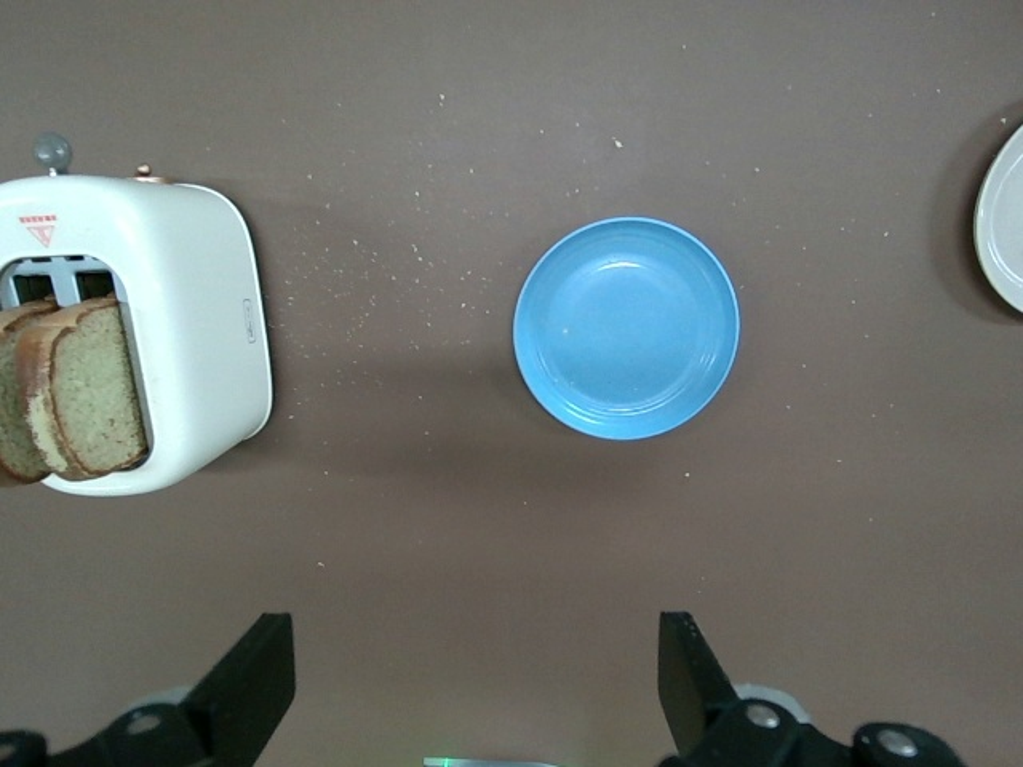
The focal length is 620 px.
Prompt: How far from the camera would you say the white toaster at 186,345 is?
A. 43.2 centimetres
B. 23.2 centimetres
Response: A

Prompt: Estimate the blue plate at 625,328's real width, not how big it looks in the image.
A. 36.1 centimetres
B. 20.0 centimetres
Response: B

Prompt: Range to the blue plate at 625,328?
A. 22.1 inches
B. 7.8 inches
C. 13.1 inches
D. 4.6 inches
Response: A

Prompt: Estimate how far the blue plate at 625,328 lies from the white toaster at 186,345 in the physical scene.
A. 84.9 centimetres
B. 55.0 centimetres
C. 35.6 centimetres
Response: C

